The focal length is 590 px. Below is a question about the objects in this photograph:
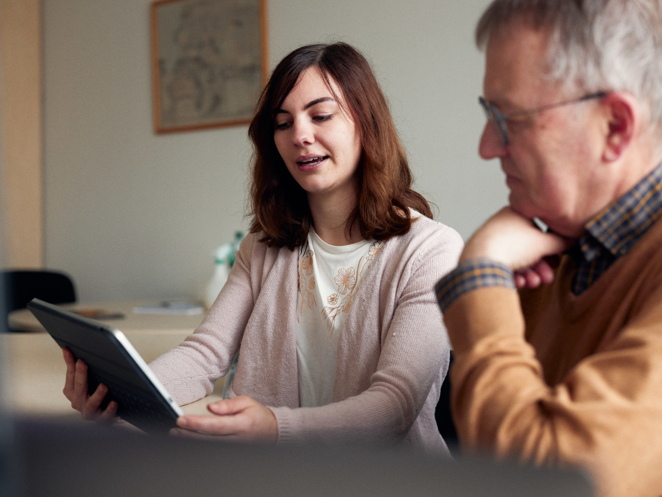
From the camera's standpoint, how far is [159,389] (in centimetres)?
70

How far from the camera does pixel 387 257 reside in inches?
42.9

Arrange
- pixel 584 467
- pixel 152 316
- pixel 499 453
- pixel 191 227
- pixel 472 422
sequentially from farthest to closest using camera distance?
1. pixel 191 227
2. pixel 152 316
3. pixel 472 422
4. pixel 499 453
5. pixel 584 467

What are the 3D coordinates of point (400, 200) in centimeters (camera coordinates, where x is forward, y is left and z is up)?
(118, -14, 10)

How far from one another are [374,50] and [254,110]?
5.26ft

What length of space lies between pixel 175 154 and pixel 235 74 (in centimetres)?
55

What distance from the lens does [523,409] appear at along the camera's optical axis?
500 mm

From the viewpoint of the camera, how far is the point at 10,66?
3314mm

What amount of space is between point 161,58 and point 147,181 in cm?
66

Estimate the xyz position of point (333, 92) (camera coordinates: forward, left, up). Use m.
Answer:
(1.15, 0.00, 0.30)

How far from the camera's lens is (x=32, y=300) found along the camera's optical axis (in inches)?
35.2

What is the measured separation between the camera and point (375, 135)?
3.94 ft

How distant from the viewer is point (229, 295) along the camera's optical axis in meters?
1.23

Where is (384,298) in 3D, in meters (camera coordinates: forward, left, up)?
(1.05, -0.10, -0.09)

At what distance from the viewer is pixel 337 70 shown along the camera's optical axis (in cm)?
116

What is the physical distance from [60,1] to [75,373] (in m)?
3.27

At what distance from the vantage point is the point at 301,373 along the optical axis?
44.8 inches

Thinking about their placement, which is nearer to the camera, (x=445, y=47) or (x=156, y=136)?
(x=445, y=47)

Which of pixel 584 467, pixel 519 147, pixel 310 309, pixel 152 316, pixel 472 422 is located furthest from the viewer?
pixel 152 316

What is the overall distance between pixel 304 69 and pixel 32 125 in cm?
293

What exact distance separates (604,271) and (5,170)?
62cm

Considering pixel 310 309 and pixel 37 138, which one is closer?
pixel 310 309

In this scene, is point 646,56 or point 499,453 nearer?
point 499,453
